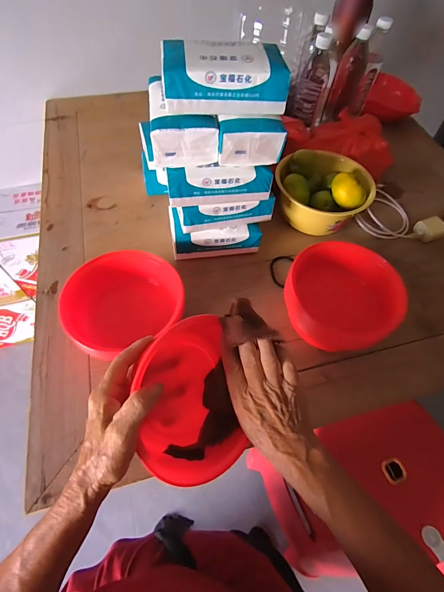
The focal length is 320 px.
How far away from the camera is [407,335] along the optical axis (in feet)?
1.718

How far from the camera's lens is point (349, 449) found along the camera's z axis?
66.4 cm

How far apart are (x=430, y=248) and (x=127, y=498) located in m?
1.153

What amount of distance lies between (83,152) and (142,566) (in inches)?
31.44

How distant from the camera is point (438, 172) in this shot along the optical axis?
29.33 inches

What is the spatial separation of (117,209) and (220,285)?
0.281 metres

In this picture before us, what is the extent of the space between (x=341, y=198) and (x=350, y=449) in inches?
19.85

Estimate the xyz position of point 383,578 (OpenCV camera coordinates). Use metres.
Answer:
(0.135, 0.236, 0.268)

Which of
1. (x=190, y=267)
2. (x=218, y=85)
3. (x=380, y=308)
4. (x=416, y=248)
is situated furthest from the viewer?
(x=416, y=248)

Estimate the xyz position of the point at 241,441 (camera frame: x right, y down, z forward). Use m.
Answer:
(0.023, 0.168, 0.371)

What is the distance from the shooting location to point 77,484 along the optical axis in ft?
0.896

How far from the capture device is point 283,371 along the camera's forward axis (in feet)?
1.135

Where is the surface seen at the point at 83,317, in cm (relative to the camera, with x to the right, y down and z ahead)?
(-20.1, 3.1, 46.4)

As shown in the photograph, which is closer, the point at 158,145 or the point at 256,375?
the point at 256,375

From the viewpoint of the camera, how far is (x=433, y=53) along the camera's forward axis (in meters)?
1.078

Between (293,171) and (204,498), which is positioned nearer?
(293,171)

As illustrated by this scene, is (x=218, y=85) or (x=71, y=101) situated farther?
(x=71, y=101)

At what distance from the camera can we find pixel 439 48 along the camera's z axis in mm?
1067

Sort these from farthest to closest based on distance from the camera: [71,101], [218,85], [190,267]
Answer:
[71,101] > [190,267] > [218,85]

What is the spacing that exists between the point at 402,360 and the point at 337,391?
123mm

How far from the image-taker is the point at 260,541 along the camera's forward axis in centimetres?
102.9

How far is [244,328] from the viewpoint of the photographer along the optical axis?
0.332 m

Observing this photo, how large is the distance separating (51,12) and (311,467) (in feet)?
4.391
